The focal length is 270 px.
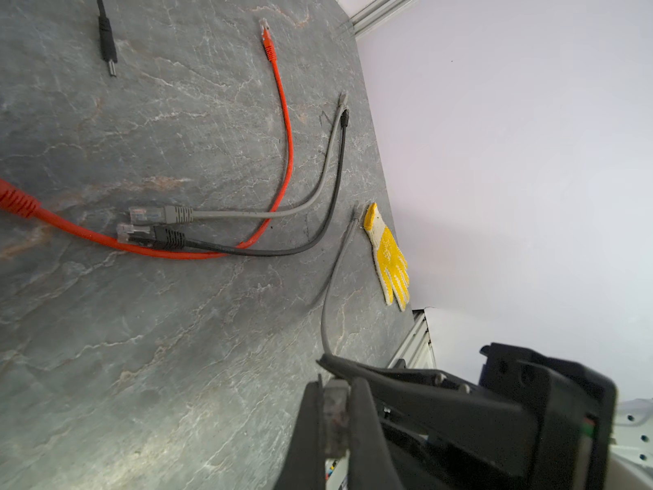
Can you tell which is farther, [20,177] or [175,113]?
[175,113]

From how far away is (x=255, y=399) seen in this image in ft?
0.841

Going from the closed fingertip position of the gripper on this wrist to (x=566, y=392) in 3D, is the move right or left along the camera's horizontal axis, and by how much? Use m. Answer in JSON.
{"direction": "right", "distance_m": 0.088}

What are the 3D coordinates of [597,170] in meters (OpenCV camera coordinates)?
(0.530, -0.138, 0.531)

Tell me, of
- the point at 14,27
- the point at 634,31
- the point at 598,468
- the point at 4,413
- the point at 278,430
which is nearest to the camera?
the point at 598,468

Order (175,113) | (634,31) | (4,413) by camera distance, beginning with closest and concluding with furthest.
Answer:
1. (4,413)
2. (175,113)
3. (634,31)

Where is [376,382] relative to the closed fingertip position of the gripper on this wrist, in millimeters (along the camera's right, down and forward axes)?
(20, 2, 17)

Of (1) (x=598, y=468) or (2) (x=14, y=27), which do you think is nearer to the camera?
(1) (x=598, y=468)

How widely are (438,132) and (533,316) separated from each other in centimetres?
45.0

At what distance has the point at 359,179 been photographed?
1.756 feet

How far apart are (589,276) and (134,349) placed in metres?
0.765

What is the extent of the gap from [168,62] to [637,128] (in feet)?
2.476

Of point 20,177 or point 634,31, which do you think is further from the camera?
point 634,31

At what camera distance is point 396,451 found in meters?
0.117

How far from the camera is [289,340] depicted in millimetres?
304

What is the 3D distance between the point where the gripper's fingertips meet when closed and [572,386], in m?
0.091

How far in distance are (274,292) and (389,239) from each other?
0.355 metres

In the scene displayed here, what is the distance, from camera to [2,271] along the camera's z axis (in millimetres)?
144

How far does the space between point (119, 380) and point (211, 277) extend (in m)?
0.089

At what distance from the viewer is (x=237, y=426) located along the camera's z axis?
23.7 centimetres

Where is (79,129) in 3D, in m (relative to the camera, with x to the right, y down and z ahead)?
(-0.160, -0.070, 0.180)

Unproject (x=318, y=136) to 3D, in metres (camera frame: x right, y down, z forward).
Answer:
(-0.013, -0.160, 0.432)

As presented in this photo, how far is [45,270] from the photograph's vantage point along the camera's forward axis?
15.7cm

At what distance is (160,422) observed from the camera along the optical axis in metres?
0.191

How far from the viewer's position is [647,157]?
0.495 meters

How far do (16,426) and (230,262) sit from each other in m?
0.152

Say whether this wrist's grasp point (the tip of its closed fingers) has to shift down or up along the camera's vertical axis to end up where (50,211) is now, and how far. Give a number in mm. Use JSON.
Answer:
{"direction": "up", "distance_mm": 68}
